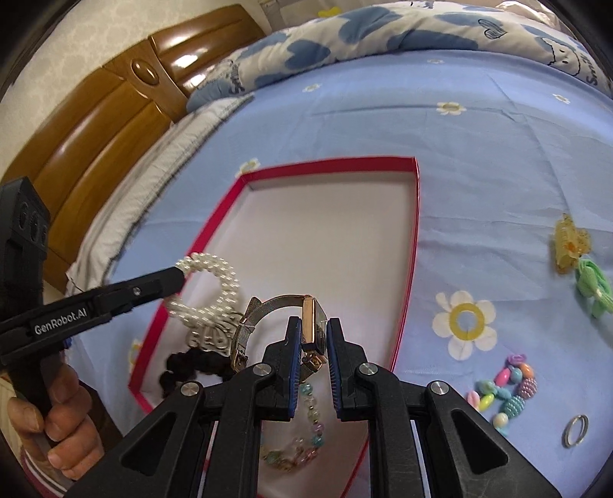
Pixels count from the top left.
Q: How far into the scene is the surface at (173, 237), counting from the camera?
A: 317 millimeters.
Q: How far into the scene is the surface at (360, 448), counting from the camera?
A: 105 millimeters.
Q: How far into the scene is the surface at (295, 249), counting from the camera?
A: 210 millimeters.
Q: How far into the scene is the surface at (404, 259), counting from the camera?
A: 165 millimeters.
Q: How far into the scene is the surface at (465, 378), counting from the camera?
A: 107 millimeters.
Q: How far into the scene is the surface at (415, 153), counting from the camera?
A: 220 millimeters.
